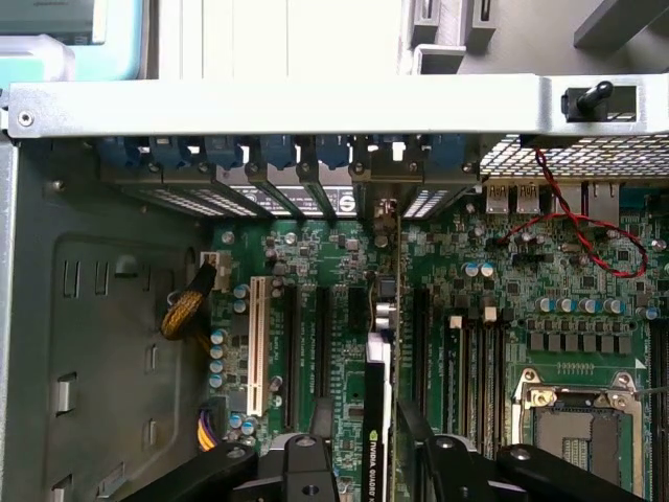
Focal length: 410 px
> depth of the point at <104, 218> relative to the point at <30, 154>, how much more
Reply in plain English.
The point at <104, 218> is farther by 3.9 cm.
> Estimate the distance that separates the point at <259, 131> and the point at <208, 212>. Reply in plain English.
The distance is about 14.0 cm.
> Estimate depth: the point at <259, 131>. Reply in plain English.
The point at <259, 131> sits about 11.9 cm away.
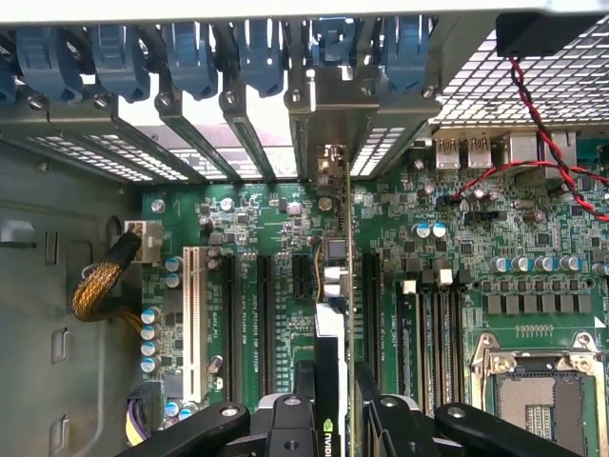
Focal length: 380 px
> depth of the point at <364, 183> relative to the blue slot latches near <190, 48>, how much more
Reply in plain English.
The point at <364, 183> is farther by 12.5 cm.
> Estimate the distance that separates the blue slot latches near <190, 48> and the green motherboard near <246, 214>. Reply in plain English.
The distance is about 13.1 cm.
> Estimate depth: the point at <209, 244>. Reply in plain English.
The point at <209, 244> sits about 22.3 cm away.
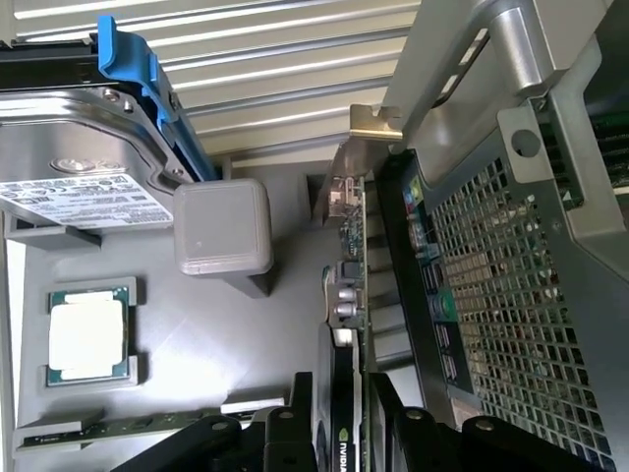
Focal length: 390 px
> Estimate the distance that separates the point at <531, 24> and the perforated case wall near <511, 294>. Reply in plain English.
The distance is about 9.4 cm.
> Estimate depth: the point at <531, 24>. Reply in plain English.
The point at <531, 24> sits about 11.4 cm away.
